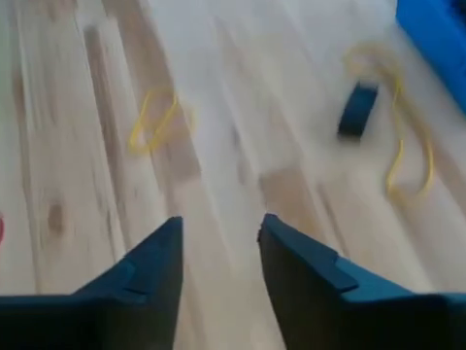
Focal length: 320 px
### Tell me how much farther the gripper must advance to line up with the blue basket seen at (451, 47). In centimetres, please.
15.5 cm along the approach axis.

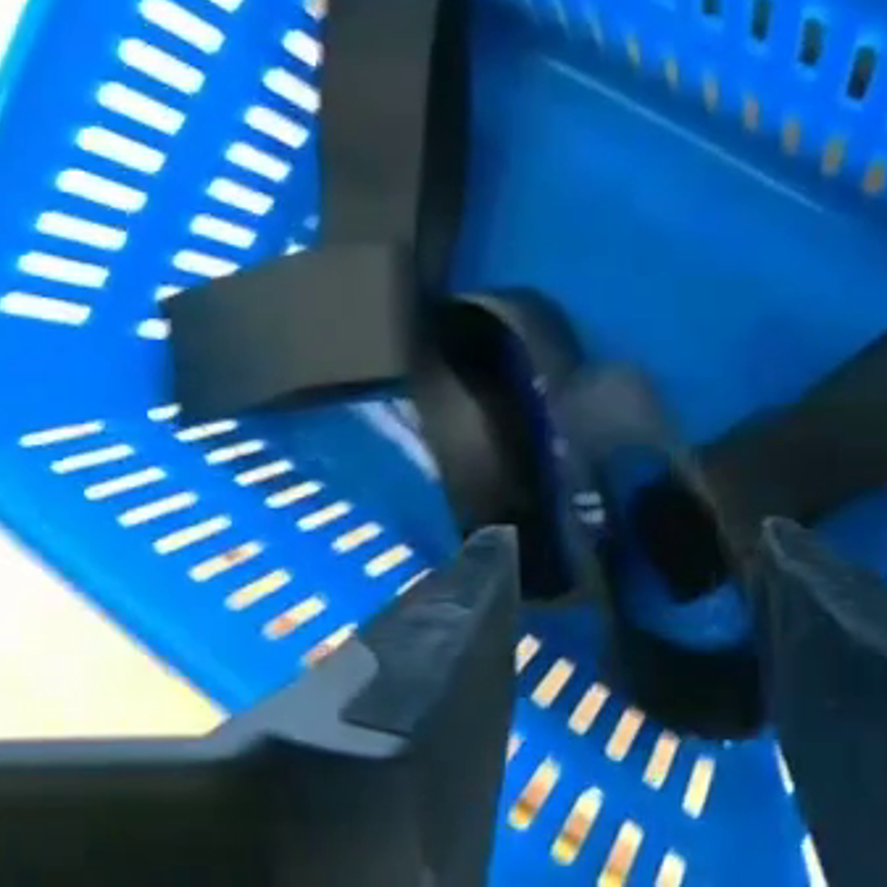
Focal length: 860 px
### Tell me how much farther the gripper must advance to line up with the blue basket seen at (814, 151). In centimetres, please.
3.5 cm along the approach axis.

